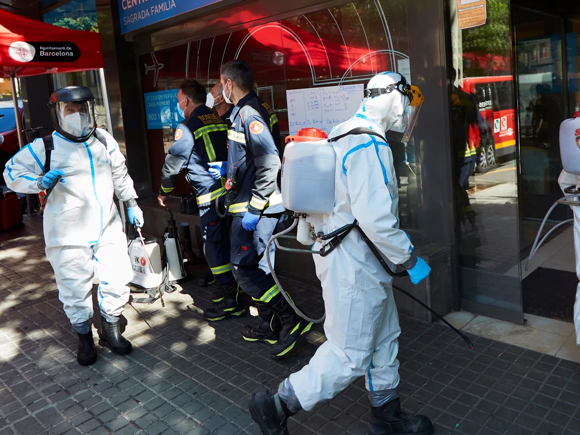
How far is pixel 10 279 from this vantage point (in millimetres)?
6527

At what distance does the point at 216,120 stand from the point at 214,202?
0.69 metres

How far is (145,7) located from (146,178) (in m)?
2.37

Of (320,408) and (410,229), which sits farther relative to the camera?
(410,229)

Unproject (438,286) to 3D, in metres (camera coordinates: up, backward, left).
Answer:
(-0.54, -4.33, -1.16)

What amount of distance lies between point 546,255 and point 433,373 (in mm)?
2912

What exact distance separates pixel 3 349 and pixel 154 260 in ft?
4.52

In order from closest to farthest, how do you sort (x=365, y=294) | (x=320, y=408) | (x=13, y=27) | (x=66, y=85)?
(x=365, y=294)
(x=320, y=408)
(x=13, y=27)
(x=66, y=85)

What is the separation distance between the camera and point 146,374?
3.97 m

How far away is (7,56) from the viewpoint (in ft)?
19.6

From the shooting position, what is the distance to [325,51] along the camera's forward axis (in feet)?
17.0

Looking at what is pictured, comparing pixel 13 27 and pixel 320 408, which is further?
pixel 13 27

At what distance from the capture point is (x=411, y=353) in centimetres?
381

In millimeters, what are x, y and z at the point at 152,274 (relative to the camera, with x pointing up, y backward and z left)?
(-520, -5364, 1244)

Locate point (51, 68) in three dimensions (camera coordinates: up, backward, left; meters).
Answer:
(1.82, -7.17, 2.88)

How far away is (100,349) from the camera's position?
4.48 metres

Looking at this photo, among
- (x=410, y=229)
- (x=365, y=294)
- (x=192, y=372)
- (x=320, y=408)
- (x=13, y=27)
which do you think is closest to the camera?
(x=365, y=294)

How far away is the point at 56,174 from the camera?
389 cm

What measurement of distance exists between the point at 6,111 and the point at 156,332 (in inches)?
535

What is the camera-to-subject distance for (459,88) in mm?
4248

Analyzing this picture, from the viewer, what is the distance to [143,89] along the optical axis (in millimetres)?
8123

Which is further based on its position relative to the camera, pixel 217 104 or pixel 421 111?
pixel 217 104

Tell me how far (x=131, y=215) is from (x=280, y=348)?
64.2 inches
